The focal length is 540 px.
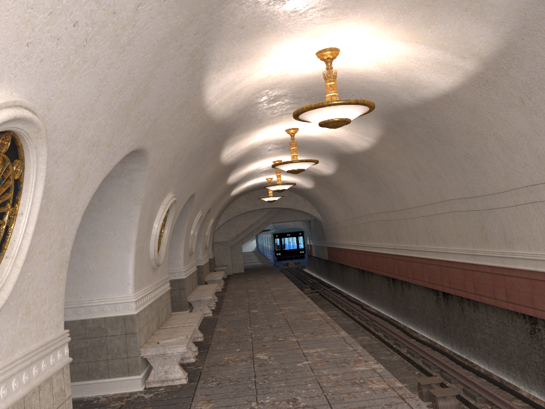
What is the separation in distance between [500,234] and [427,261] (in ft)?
12.3

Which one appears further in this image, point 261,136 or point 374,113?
point 261,136

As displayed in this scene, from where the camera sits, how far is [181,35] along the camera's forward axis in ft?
14.0

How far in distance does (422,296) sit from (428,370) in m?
3.05

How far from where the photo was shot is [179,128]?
6.53 m

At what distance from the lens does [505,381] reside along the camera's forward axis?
355 inches

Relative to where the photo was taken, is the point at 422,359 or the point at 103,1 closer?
the point at 103,1

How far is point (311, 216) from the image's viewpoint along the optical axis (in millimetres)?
28340

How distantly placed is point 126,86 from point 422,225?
9358 mm

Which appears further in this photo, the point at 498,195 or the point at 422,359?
the point at 422,359

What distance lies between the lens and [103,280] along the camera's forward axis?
6991 mm

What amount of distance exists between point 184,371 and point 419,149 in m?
5.68

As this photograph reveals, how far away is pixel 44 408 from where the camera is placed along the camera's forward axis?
12.2 ft

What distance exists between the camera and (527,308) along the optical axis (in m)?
8.04

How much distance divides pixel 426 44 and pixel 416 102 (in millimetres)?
1976

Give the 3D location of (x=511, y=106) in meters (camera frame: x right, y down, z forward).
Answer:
(2.89, -1.18, 6.53)

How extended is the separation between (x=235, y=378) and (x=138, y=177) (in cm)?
291

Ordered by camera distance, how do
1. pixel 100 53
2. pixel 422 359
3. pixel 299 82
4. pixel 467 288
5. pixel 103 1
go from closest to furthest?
1. pixel 103 1
2. pixel 100 53
3. pixel 299 82
4. pixel 467 288
5. pixel 422 359

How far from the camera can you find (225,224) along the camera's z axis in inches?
1044

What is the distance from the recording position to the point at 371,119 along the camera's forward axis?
9.80m

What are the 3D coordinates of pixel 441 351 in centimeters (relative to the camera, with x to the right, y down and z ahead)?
(358, 311, 1143)

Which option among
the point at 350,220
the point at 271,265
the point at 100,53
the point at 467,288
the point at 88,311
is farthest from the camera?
the point at 271,265

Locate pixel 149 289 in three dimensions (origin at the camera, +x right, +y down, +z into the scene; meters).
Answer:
(-1.84, 1.27, 8.08)
